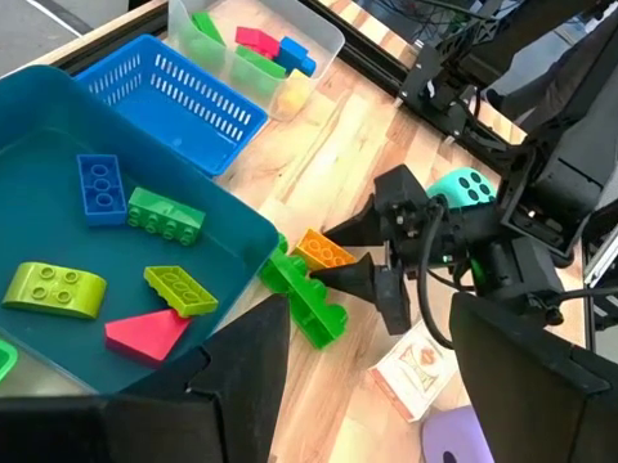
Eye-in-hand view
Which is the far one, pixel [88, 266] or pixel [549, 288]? pixel [88, 266]
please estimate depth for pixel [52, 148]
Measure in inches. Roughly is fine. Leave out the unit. 16
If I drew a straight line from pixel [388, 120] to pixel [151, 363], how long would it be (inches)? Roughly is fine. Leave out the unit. 19
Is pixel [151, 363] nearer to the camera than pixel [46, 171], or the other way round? pixel [151, 363]
